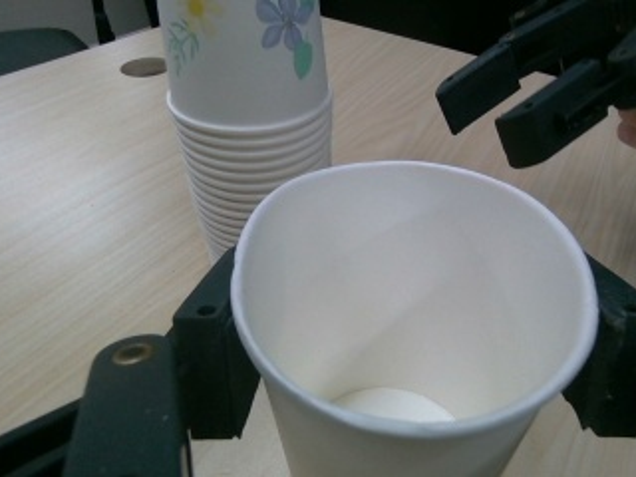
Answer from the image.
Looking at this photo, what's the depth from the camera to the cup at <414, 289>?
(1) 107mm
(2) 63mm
1
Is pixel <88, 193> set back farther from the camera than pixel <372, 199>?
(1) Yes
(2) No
1
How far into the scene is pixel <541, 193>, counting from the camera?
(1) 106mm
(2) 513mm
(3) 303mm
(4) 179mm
3
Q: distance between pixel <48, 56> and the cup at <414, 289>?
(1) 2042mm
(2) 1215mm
2
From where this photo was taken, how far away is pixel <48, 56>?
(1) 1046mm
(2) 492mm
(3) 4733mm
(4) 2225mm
1
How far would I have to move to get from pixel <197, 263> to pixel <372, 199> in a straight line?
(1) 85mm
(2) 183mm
2
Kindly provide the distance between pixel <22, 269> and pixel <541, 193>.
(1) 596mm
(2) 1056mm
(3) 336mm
3
